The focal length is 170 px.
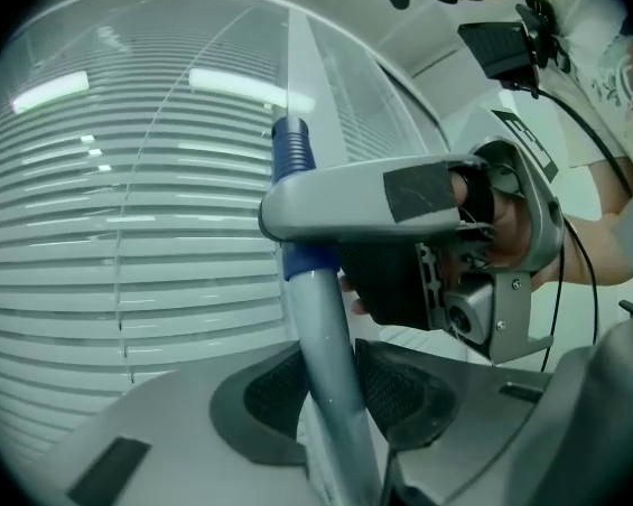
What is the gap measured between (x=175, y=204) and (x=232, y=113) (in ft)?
0.491

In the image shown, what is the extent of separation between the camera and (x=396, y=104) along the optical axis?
19.87 inches

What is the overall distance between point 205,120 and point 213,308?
22.6cm

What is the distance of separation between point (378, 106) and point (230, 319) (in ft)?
2.134

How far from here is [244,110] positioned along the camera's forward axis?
19.3 centimetres

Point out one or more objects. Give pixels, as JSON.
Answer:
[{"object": "grey pole", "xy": [325, 334]}]

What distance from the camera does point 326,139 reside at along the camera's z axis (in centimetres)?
22.4

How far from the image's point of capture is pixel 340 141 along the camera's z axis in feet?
0.780

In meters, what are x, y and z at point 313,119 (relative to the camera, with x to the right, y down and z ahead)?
(-0.008, -0.206, 0.222)

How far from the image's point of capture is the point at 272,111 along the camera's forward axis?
0.702 feet

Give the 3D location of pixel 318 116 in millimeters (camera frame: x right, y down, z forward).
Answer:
(1, -218, 230)

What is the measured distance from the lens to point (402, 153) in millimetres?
402

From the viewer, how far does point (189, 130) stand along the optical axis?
15.5 cm

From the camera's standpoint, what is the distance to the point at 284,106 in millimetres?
215
